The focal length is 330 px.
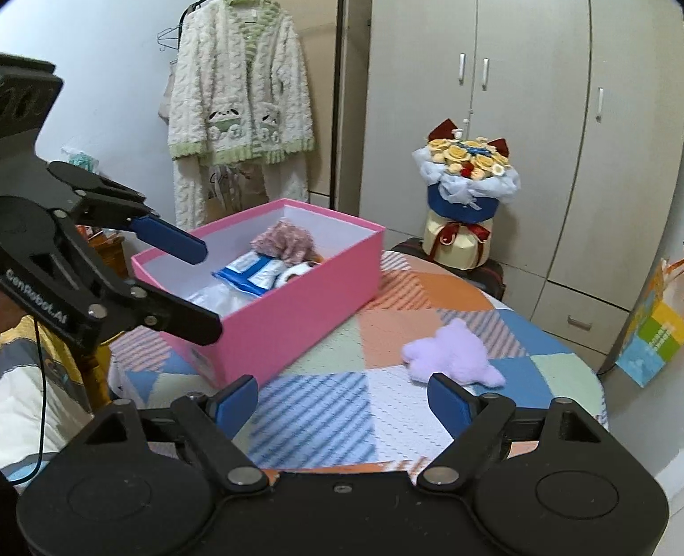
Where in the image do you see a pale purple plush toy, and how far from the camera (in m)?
(453, 353), 0.349 m

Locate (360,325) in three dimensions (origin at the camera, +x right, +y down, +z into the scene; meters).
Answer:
(0.025, 0.065, 0.451)

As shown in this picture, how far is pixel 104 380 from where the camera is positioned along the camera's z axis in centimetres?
106.2

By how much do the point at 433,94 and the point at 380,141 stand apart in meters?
0.25

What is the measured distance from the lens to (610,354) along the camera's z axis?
88.0 centimetres

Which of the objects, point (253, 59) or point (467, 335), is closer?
point (467, 335)

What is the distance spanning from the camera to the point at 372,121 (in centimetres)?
104.1

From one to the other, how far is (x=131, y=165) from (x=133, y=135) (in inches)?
5.89

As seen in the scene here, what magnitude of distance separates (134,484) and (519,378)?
431 millimetres

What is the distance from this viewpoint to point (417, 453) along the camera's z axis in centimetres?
28.2

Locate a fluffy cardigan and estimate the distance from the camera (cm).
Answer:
[242, 102], 99.2 cm

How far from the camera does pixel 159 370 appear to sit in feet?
1.14

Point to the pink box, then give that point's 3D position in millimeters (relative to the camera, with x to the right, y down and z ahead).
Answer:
(302,311), at (-43, 37, 361)

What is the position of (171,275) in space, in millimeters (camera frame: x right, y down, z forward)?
(-238, -7, 422)

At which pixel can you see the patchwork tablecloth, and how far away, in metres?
(320, 414), 0.319 metres

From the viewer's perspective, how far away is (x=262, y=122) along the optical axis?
1101 millimetres

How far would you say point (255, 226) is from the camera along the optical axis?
0.53 meters

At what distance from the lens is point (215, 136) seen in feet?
3.26

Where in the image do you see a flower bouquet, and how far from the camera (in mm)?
[467, 177], 720 mm

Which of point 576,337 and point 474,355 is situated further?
point 576,337

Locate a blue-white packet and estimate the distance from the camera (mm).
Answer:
(253, 271), 438 mm

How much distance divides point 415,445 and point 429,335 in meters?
0.18

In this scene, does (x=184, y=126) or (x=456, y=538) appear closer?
(x=456, y=538)
